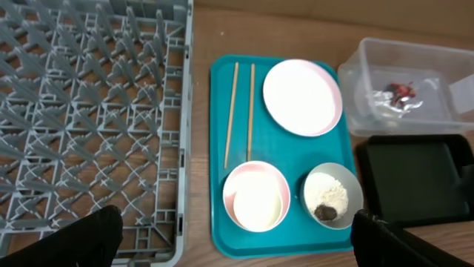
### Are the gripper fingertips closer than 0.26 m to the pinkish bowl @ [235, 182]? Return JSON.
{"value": false}

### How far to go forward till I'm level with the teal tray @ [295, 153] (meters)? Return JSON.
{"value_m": 0.365}

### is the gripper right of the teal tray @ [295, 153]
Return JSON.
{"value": false}

